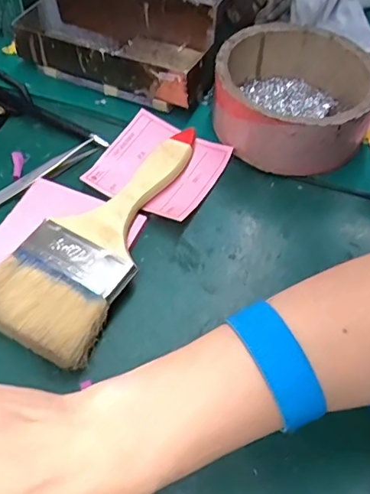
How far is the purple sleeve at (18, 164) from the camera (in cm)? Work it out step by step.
Opposite edges: (17, 150), (19, 178)
Real size: about 2.1 cm
Size in the image = sqrt((19 - 17)^2 + (178 - 150)^2) = 28 px
Focal length: about 490 px
Distance = focal length * real size / size in the image = 490 * 2.1 / 28 = 36.8 cm
